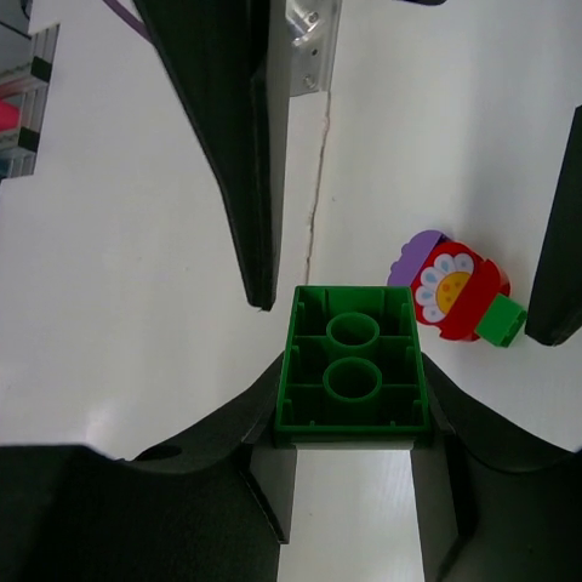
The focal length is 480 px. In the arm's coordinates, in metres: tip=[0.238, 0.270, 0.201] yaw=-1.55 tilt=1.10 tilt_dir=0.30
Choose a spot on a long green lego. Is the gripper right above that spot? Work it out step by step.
Long green lego: at (351, 378)
Where the gripper would land: (502, 372)
Offset right in the image: about 0.018 m (as if seen from straight overhead; perspective puts the point's pixel left of the landing spot)
Offset up in the image: about -0.004 m
Image right, in the arm's axes = (cos(yaw), sin(yaw)) = (cos(-1.55), sin(-1.55)) = (0.021, -1.000)
Image up, in the arm's axes = (-sin(yaw), cos(yaw)) = (1.000, 0.021)
Move = offset right * image right + offset up * image up = 0.018 * (0.021, -1.000) + (-0.004) * (1.000, 0.021) = (-0.004, -0.018) m
Target = tip + move = (0.238, 0.270) + (-0.004, -0.018) = (0.234, 0.252) m
Length of the move = sqrt((-0.004)^2 + (-0.018)^2) = 0.018 m
Lined up (within 0.02 m)? 0.018 < 0.02, so yes
